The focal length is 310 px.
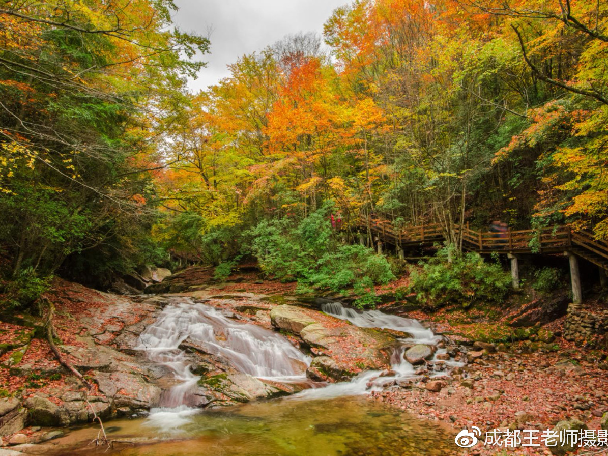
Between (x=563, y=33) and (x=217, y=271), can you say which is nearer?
(x=563, y=33)

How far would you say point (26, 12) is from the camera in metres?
6.18

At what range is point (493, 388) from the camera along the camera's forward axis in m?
6.67

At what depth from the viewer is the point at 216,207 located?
16082 millimetres

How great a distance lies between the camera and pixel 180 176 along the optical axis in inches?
742

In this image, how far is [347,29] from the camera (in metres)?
20.6

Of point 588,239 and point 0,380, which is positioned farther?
point 588,239

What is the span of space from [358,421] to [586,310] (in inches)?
345

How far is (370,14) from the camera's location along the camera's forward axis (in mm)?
18950

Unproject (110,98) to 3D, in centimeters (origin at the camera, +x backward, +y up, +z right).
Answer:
(-517, 219, -326)

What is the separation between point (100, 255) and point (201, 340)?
805cm

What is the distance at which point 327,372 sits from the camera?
321 inches

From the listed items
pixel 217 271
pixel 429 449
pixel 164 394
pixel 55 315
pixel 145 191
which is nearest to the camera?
pixel 429 449

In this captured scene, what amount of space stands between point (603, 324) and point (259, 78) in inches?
877

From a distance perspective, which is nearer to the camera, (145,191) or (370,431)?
(370,431)

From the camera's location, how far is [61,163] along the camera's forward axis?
8.83m

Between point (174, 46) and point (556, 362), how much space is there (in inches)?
451

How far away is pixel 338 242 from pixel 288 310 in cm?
607

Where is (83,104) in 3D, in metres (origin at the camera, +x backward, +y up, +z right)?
(-8.49, 3.42, -6.11)

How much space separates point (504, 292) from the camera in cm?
1185

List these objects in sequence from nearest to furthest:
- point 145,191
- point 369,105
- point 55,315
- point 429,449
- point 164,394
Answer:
point 429,449 → point 164,394 → point 55,315 → point 145,191 → point 369,105

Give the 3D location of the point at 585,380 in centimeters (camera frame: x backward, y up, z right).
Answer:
(-677, -336, 621)

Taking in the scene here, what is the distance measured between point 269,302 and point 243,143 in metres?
12.4
